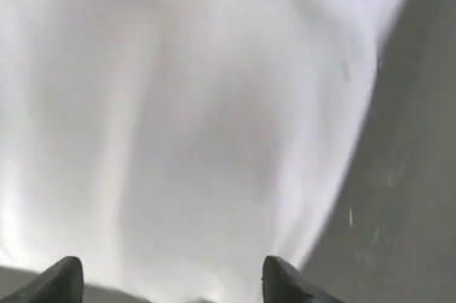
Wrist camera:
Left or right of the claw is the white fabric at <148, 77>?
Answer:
left
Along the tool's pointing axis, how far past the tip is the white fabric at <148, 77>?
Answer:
about 95 millimeters
